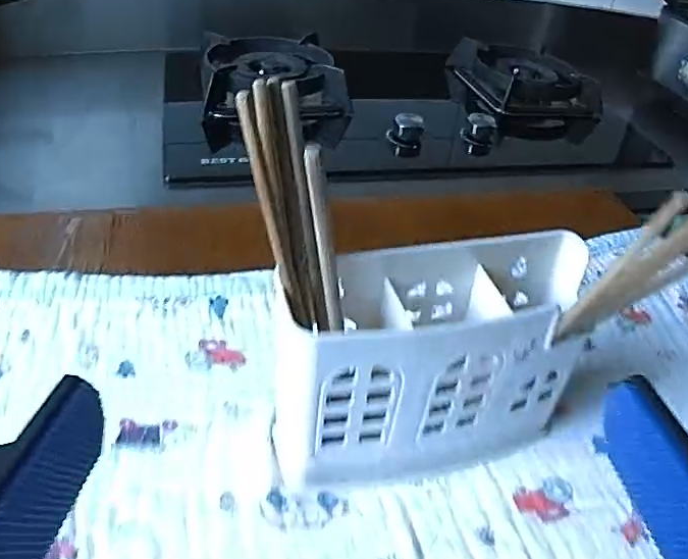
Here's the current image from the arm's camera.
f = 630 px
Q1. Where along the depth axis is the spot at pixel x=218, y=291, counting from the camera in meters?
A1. approximately 0.527 metres

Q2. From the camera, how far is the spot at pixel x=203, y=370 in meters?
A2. approximately 0.456 metres

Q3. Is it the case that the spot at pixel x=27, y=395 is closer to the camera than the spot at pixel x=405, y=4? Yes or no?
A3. yes

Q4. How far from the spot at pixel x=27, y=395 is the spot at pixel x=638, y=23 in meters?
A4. approximately 1.339 metres

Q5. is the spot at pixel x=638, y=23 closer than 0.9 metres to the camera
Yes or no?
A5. no

